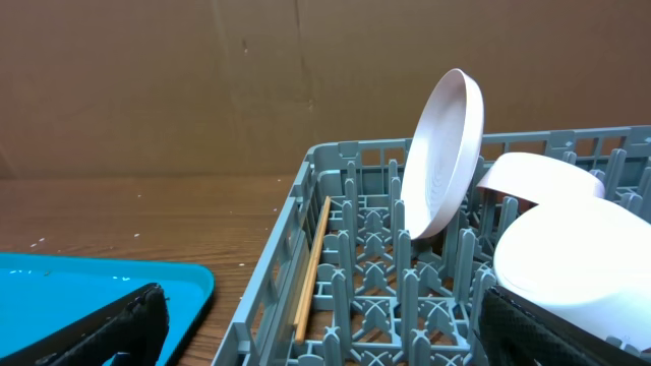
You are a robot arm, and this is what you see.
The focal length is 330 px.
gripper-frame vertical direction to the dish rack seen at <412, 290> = down
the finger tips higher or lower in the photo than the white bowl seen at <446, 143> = lower
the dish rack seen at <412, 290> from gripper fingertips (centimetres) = 16.3
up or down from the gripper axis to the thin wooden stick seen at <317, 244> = down
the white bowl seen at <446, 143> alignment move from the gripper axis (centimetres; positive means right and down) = [14.0, 4.7]
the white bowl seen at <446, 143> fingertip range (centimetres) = 32.8
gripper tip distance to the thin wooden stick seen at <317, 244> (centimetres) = 29.3
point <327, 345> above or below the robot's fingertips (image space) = below
